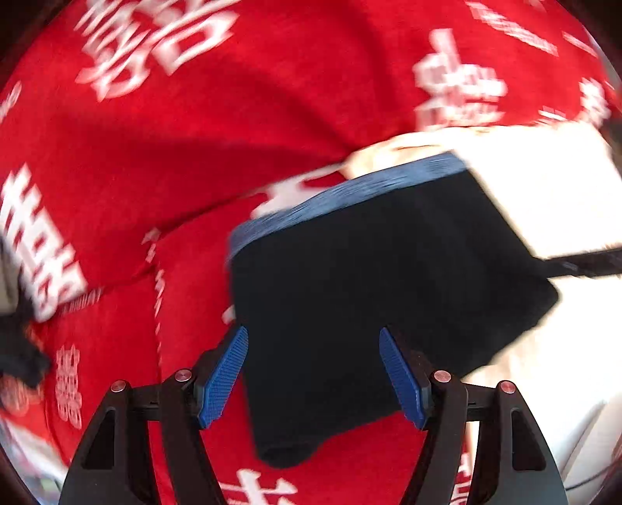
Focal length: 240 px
<question>Depth to the red cloth at (194,136), please. Report lengths in centimeters. Roughly is fine.</question>
<answer>22 cm.</answer>
<question>What is the true 3D distance from the red cloth at (194,136) to point (173,213)? Report lengths in centimeters. Roughly is fine.</question>
<answer>13 cm.</answer>
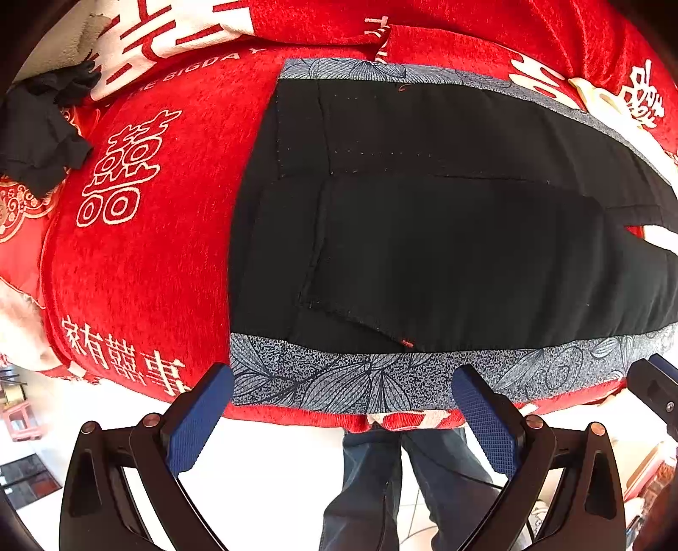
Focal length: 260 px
<question>Depth to point (186,110), please. Report lengths in centimeters. Roughly is fine.</question>
<answer>22 cm.</answer>
<question>What is the true 3D distance from the red blanket at (161,271) to point (230,471)? Report lengths in centimeters. Roughly is fine.</question>
<answer>89 cm.</answer>
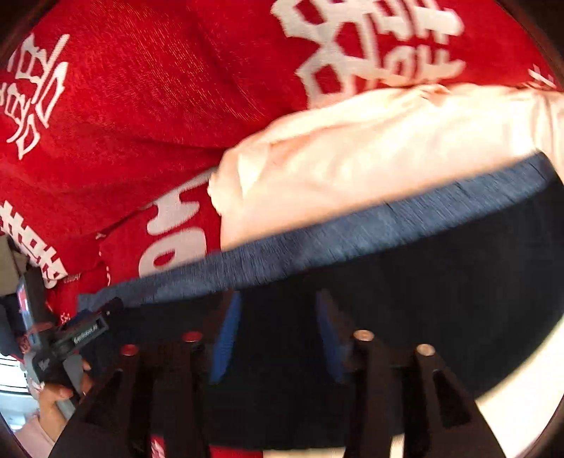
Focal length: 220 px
<question>Depth to the cream cloth at (370,155), please. Report lengths in centimeters. Roughly is fine.</question>
<answer>16 cm.</answer>
<question>What is the true 3D distance from the waistband at (353,233) to the cream cloth at (370,155)? Report lengths in centimeters. Roughly is fine.</question>
<answer>7 cm.</answer>
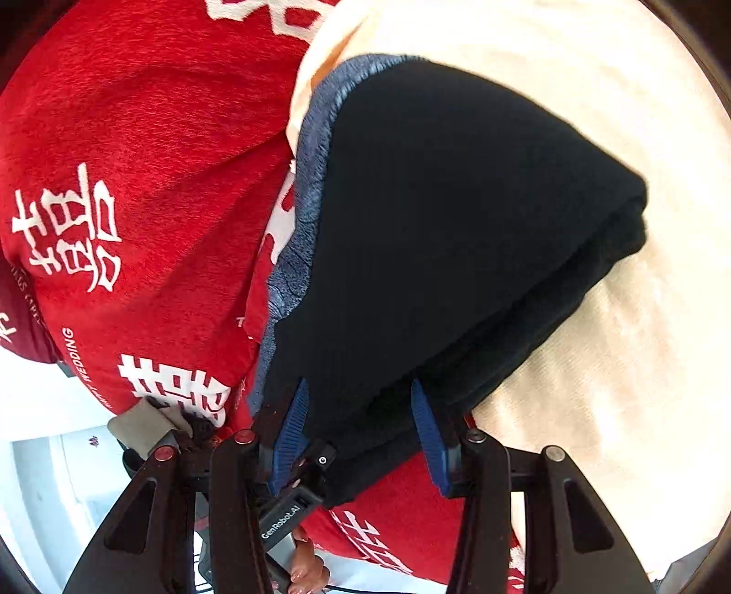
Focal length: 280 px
<question>Depth to point (231,270), please. Report lengths in centimeters. Roughly is fine.</question>
<answer>35 cm.</answer>
<question>What is the true 3D distance from point (243,326) to point (245,132)? Report lengths in centimeters. Roughly is fine.</question>
<answer>34 cm.</answer>
